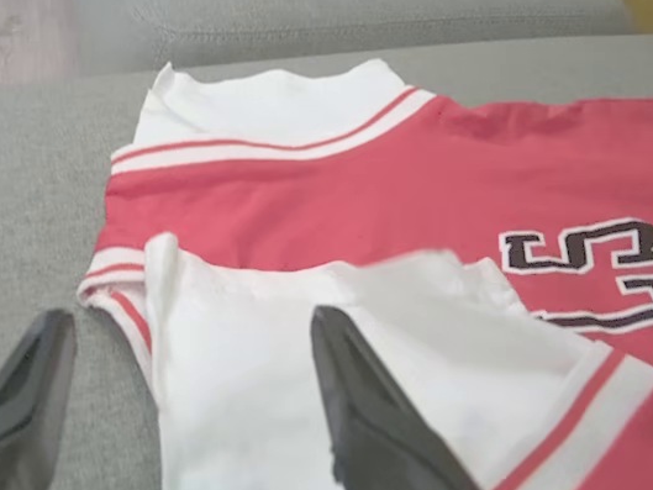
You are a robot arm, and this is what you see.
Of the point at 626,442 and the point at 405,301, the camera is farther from the point at 405,301.
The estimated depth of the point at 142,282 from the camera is 0.194 m.
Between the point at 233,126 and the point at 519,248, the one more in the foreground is the point at 519,248.
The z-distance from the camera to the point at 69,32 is 1.308 m.
